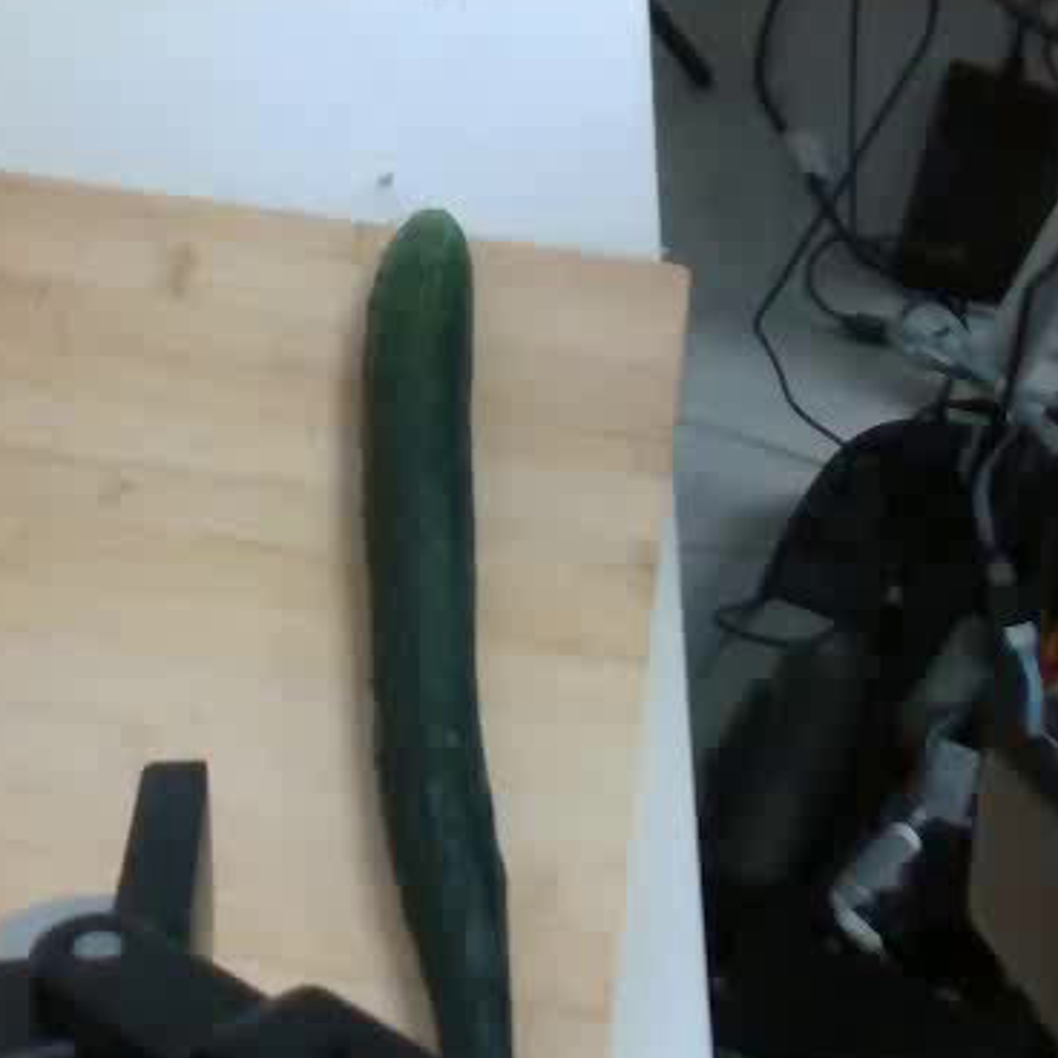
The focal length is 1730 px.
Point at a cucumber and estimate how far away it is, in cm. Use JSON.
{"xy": [426, 642], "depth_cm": 55.6}
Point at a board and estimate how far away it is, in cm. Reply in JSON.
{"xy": [50, 668], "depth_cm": 58.5}
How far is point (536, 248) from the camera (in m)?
0.67
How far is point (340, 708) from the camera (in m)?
0.58
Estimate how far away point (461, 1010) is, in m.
0.51
